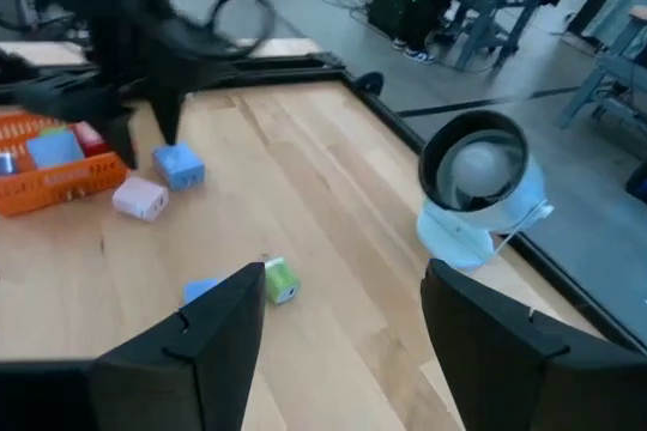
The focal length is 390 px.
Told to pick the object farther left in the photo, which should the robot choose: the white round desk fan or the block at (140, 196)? the block
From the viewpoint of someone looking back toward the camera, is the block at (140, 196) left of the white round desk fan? no
